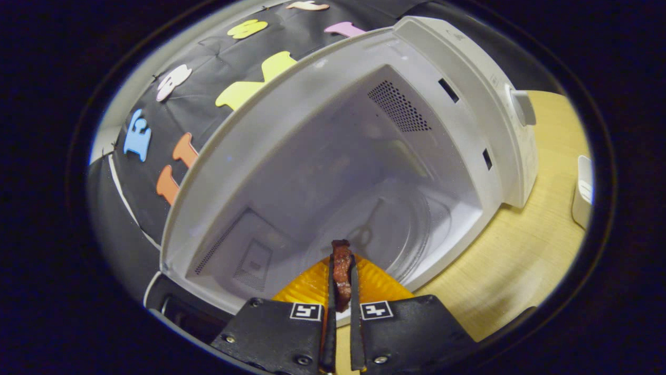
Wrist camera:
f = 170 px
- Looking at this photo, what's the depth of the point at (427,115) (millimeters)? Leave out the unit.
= 101
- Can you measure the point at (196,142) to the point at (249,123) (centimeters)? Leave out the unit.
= 64
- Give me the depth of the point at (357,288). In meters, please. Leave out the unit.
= 0.08
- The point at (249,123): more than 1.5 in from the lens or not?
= Yes.
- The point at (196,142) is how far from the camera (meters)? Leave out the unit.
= 0.46
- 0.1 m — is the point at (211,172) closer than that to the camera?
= Yes.
